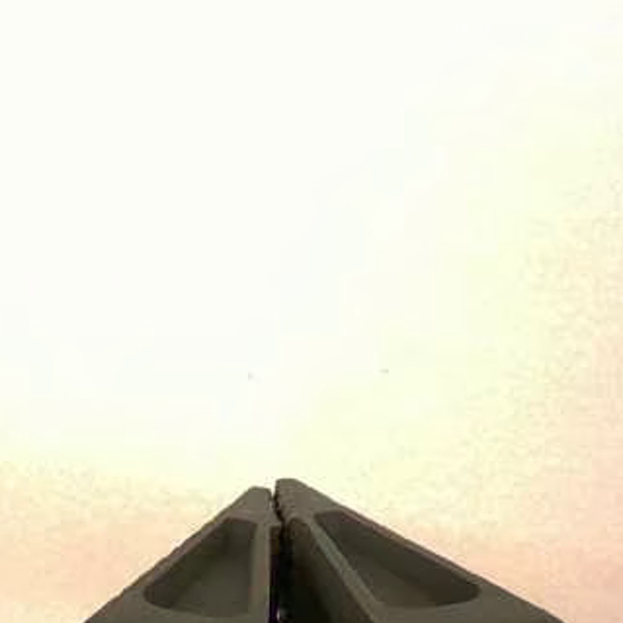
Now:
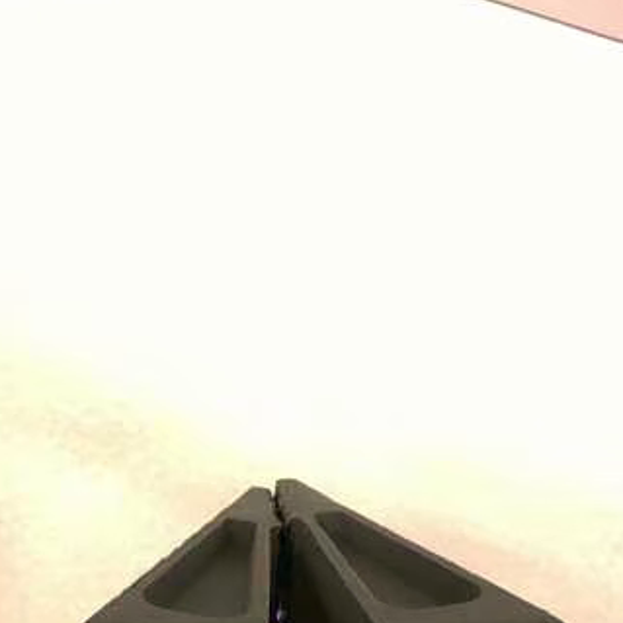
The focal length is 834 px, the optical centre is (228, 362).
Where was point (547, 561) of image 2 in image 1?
[242, 326]
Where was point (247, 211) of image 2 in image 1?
out of view
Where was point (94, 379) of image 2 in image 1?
out of view
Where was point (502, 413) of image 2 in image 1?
[194, 222]
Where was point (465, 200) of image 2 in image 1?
[149, 70]
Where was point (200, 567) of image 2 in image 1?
on the gripper
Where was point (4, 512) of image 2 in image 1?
out of view
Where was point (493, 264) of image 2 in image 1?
[176, 114]
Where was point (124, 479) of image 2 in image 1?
out of view
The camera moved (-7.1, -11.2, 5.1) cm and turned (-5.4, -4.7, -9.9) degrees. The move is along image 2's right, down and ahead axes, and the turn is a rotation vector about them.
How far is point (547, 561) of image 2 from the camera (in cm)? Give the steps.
In image 1: (242, 326)
Lens distortion: small
With the camera's turn undone = (242, 326) rotated by (5.4, 4.7, 9.9) degrees = (324, 256)
Parallax in y = 256 − 561 = -305 px
Pixels from centre = 256 − 362 = -106 px
Depth = (focal length × move down − pixels from centre × move ahead) ÷ parallax = (834 × (-11.2) − (-106) × 5.1) ÷ (-305) = (-9340.8 − (-540.6)) ÷ (-305) = -8800.2 ÷ (-305) = 28.9 cm
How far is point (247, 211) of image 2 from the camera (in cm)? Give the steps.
In image 1: out of view, so can't triangulate
Estimated depth ≈ 32.8 cm
